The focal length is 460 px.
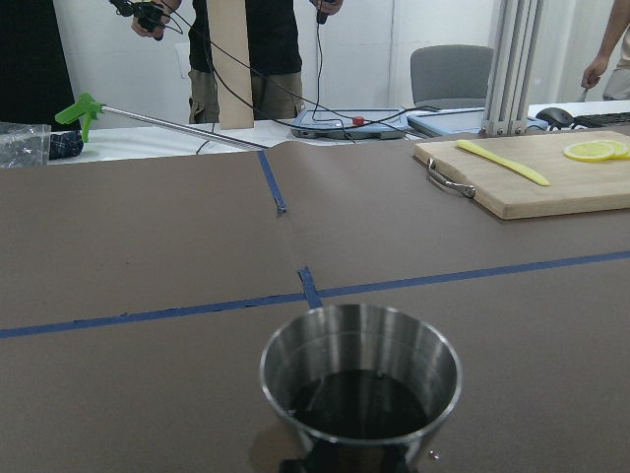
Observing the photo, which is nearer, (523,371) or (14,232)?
(523,371)

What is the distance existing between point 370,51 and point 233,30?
1538mm

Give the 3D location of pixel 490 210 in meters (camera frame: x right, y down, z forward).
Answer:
(0.183, -0.030, 0.477)

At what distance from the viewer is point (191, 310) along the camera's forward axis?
0.332 m

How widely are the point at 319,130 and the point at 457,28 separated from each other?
1.870 metres

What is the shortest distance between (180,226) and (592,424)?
37.5 cm

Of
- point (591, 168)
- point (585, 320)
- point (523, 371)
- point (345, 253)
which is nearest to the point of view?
point (523, 371)

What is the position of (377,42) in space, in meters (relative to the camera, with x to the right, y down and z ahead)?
(0.341, -1.075, 2.508)

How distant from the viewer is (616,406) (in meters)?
0.247

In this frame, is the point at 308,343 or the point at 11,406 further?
the point at 11,406

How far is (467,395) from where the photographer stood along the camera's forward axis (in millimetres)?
257

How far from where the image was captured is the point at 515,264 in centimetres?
38.4

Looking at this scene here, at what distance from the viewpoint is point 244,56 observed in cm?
119.0

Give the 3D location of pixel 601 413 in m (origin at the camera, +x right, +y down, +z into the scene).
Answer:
(0.153, 0.093, 0.243)

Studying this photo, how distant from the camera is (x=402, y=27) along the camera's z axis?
2.501 metres

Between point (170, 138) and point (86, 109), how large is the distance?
0.205 m

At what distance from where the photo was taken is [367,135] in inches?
45.42

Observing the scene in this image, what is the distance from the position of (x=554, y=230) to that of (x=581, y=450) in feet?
0.870

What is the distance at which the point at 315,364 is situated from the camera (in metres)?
0.224

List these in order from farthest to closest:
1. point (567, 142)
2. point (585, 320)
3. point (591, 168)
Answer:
point (567, 142), point (591, 168), point (585, 320)

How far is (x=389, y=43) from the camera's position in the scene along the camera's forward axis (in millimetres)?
2523

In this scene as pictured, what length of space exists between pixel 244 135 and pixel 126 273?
2.851 feet

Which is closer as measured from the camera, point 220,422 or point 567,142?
point 220,422
